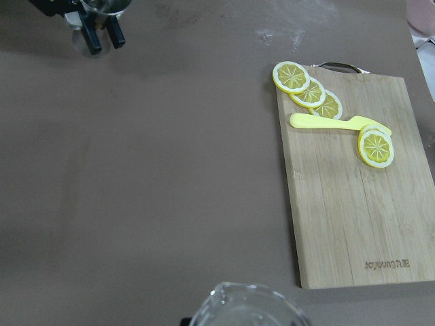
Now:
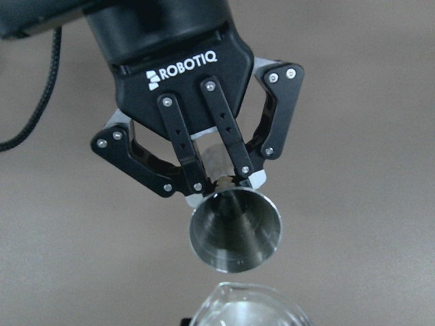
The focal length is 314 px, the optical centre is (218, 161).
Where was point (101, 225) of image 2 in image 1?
out of view
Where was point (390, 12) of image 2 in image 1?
[221, 69]
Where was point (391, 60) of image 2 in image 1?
[224, 103]
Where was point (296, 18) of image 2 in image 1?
[143, 68]
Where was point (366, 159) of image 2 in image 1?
[208, 183]
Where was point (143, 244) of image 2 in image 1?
out of view
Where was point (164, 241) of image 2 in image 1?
out of view
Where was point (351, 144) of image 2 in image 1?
[194, 170]
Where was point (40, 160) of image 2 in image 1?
out of view
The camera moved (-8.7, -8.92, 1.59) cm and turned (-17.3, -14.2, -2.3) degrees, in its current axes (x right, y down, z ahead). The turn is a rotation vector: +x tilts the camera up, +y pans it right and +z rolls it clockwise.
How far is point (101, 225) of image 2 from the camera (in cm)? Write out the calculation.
Same point in image 1: out of view, so can't triangulate
Depth by eye ≈ 36.4 cm
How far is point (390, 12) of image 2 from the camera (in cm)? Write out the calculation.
Same point in image 1: (221, 69)
Lens distortion: small
Corrected for the turn = (221, 69) rotated by (17.3, 14.2, 2.3) degrees = (315, -53)
Parallax in x = 315 - 390 = -75 px
Pixels from centre = 315 - 218 = 97 px
Depth = (focal length · move right - pixels from centre · move ahead) / parallax = (314 · (-8.7) - 97 · 1.59) / (-75) = (-2731.8 - 154.23) / (-75) = -2886.03 / (-75) = 38.5 cm
